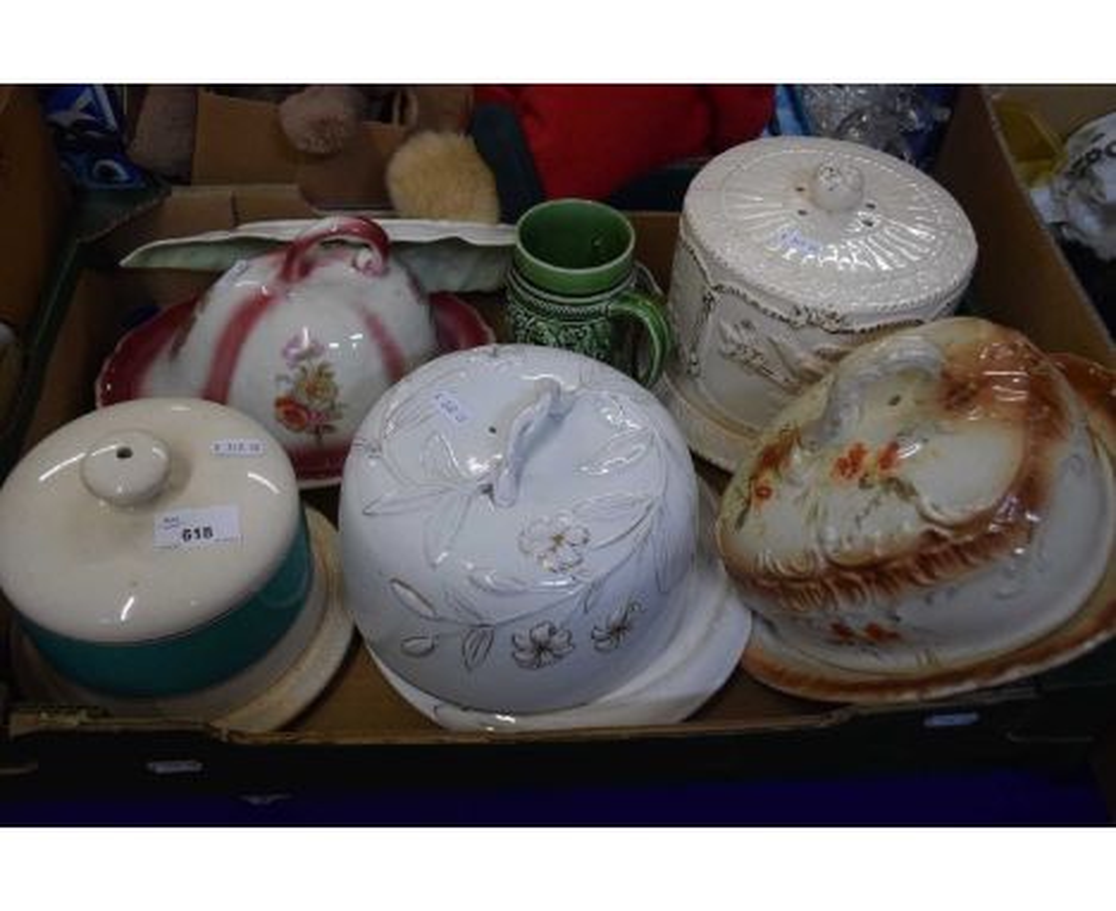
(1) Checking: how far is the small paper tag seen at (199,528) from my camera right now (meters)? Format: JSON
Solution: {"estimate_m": 1.021}
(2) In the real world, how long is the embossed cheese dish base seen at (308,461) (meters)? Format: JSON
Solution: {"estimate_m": 0.284}
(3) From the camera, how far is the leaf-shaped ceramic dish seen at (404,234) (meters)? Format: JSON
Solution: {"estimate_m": 1.232}
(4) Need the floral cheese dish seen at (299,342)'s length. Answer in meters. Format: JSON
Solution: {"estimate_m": 0.252}
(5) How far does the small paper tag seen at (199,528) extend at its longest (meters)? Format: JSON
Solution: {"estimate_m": 0.050}
